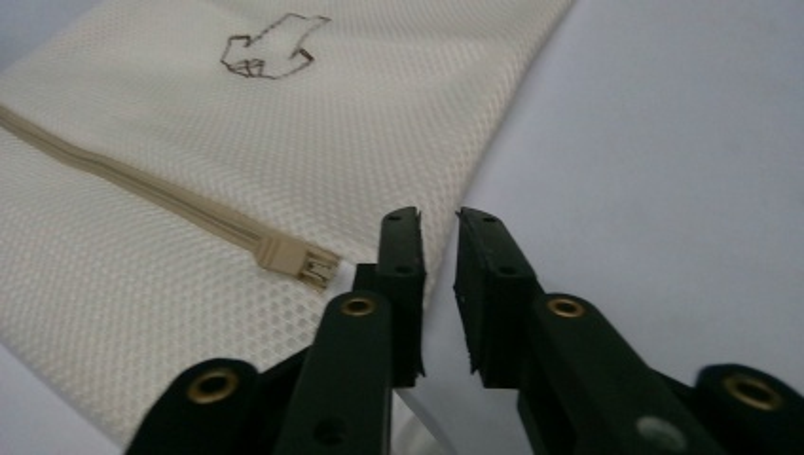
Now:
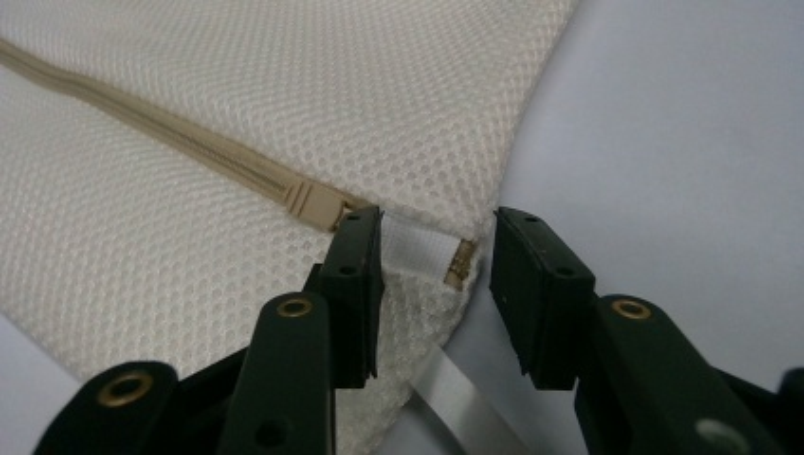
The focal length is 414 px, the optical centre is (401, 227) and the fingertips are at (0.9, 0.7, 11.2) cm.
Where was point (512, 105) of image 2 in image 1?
[459, 181]
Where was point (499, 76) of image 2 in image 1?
[446, 162]
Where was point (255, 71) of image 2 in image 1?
[247, 152]
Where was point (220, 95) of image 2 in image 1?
[219, 172]
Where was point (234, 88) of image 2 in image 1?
[229, 165]
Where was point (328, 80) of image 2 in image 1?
[307, 160]
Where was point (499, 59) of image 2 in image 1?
[446, 148]
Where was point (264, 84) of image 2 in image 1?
[254, 162]
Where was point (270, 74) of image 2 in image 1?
[259, 155]
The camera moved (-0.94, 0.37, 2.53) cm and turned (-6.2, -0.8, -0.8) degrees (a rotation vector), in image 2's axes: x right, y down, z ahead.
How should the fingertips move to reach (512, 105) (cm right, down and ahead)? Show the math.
Same point in image 1: (459, 181)
Lens distortion: small
With the camera's turn undone = (459, 181) rotated by (6.2, 0.8, 0.8) degrees = (467, 136)
Disparity in x = 467 - 512 = -45 px
Pixels from centre = 467 - 401 = 66 px
Depth = (focal length * move right - pixels from centre * move ahead) / disparity = (414 * (-0.94) - 66 * 2.53) / (-45) = (-389.16 - 166.98) / (-45) = -556.14 / (-45) = 12.4 cm
Right of the camera = (x - centre x) * depth / focal length = (512 - 401) * 12.4 / 414 = 3.3 cm
Down from the camera = (y - centre y) * depth / focal length = (105 - 227) * 12.4 / 414 = -3.7 cm
From the fingertips = (right, down, depth) - fingertips = (3.3, -3.7, 12.4) - (0.9, 0.7, 11.2) = (2.4, -4.4, 1.2) cm
Would closing now pinch that exact spot? no
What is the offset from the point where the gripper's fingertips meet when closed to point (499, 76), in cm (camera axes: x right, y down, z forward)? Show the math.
Same point in image 1: (446, 162)
Lens distortion: small
With the camera's turn undone = (446, 162) rotated by (6.2, 0.8, 0.8) degrees = (454, 116)
Disparity in x = 454 - 499 = -45 px
Pixels from centre = 454 - 401 = 53 px
Depth = (focal length * move right - pixels from centre * move ahead) / disparity = (414 * (-0.94) - 53 * 2.53) / (-45) = (-389.16 - 134.09) / (-45) = -523.25 / (-45) = 11.6 cm
Right of the camera = (x - centre x) * depth / focal length = (499 - 401) * 11.6 / 414 = 2.7 cm
Down from the camera = (y - centre y) * depth / focal length = (76 - 227) * 11.6 / 414 = -4.2 cm
From the fingertips = (right, down, depth) - fingertips = (2.7, -4.2, 11.6) - (0.9, 0.7, 11.2) = (1.8, -4.9, 0.4) cm
Would closing now pinch that exact spot? no
